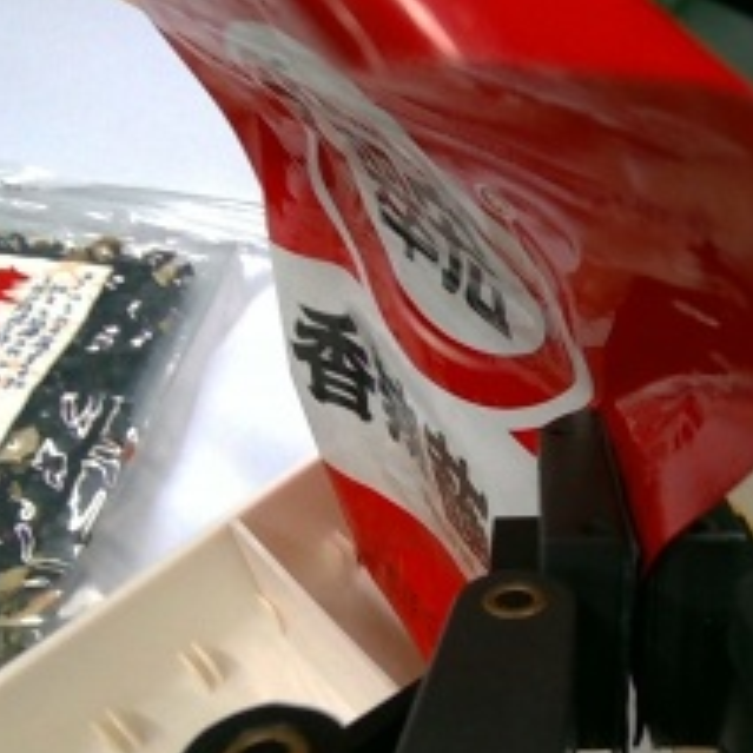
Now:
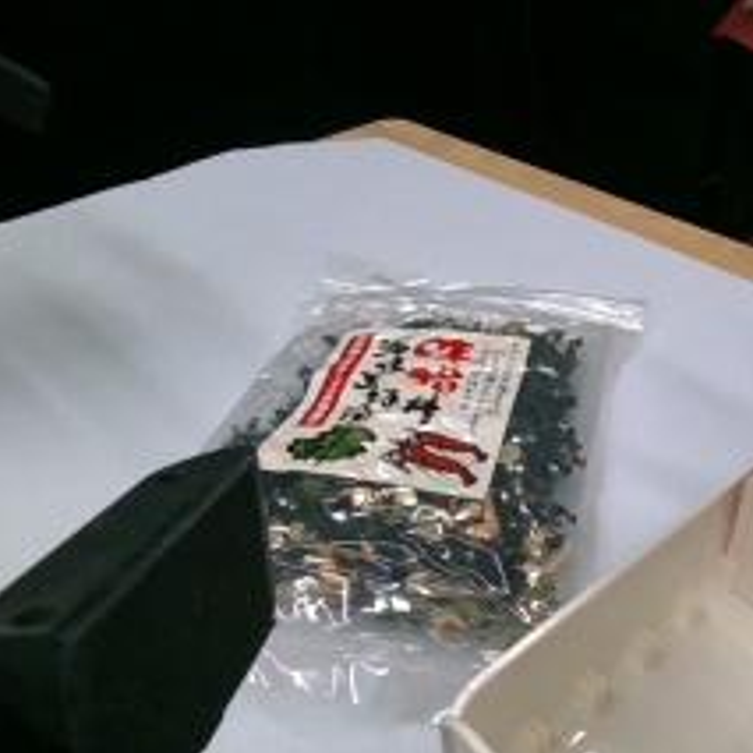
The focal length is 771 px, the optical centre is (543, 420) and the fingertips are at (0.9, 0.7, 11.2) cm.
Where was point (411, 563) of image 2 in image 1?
out of view
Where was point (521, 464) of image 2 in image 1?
[31, 461]
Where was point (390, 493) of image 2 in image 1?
out of view
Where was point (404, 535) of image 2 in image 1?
out of view
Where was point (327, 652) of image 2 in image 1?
out of view
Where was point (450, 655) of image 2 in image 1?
out of view
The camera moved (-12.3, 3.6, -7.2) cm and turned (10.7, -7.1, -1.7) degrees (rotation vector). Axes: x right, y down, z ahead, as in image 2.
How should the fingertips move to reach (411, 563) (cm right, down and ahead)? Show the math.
In image 1: out of view, so can't triangulate
Depth: about 28.3 cm
Right of the camera = (x - centre x) * depth / focal length = (411 - 543) * 28.3 / 771 = -4.8 cm
Down from the camera = (y - centre y) * depth / focal length = (563 - 420) * 28.3 / 771 = 5.2 cm
From the fingertips = (right, down, depth) - fingertips = (-4.8, 5.2, 28.3) - (0.9, 0.7, 11.2) = (-5.7, 4.5, 17.1) cm
Between the fingers? no
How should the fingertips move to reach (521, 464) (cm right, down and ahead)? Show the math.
In image 1: (31, 461)
Lens distortion: small
With the camera's turn undone = (31, 461) rotated by (-10.7, 7.1, 1.7) degrees = (145, 587)
Disparity in x = 145 - 521 = -376 px
Pixels from centre = 145 - 543 = -398 px
Depth = (focal length * move right - pixels from centre * move ahead) / disparity = (771 * (-12.3) - (-398) * (-7.2)) / (-376) = (-9483.3 - 2865.6) / (-376) = -12348.9 / (-376) = 32.8 cm
Right of the camera = (x - centre x) * depth / focal length = (521 - 543) * 32.8 / 771 = -0.9 cm
Down from the camera = (y - centre y) * depth / focal length = (464 - 420) * 32.8 / 771 = 1.9 cm
From the fingertips = (right, down, depth) - fingertips = (-0.9, 1.9, 32.8) - (0.9, 0.7, 11.2) = (-1.8, 1.2, 21.6) cm
Between the fingers? no
